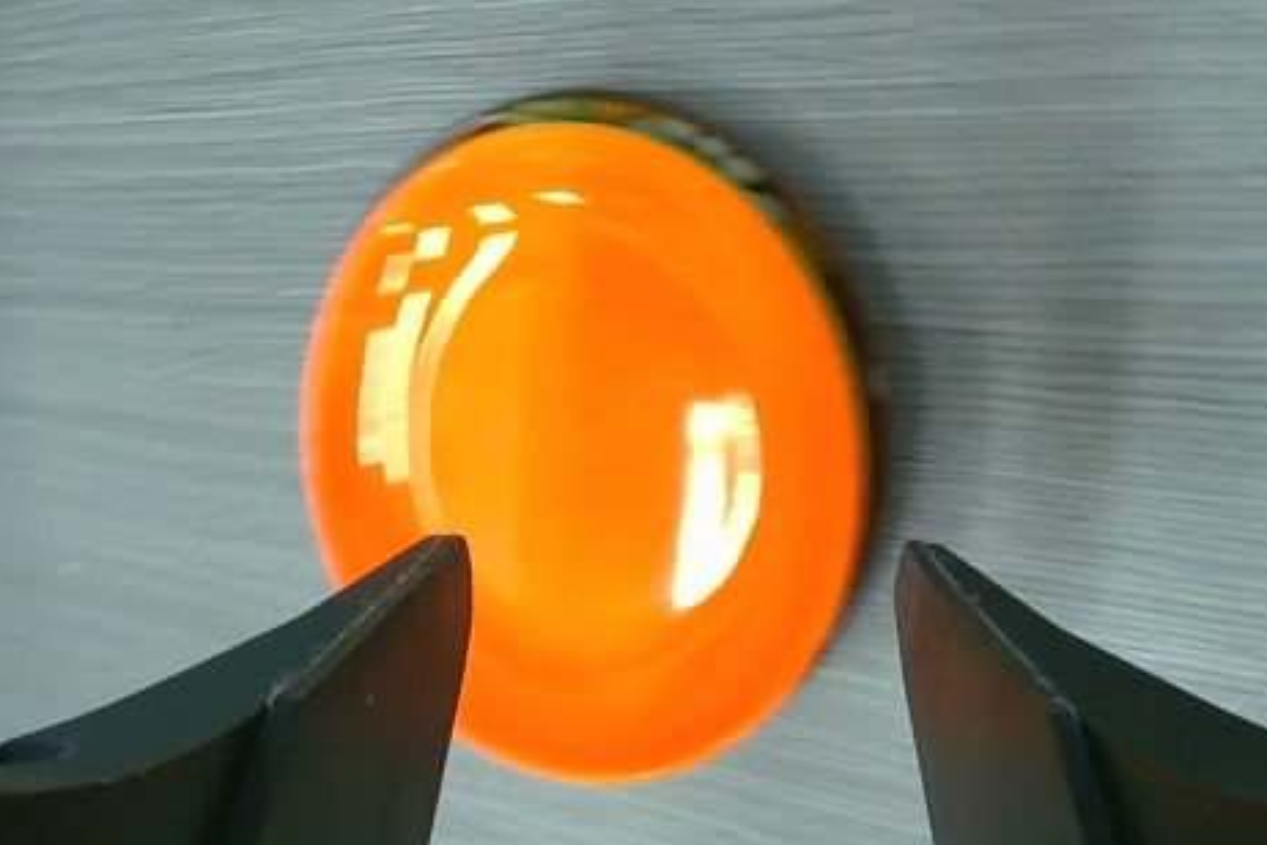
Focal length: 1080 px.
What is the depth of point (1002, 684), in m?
0.099
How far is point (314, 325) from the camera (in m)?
0.313
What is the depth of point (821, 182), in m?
0.240
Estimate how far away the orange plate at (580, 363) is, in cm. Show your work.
Real size ≈ 14.8 cm
Edge pixels: (393, 192), (794, 689)
Size in pixels = √((794 - 393)² + (689 - 192)²) = 639 px
Depth = focal length × real size / size in pixels = 1080 × 14.8 / 639 = 25.0 cm
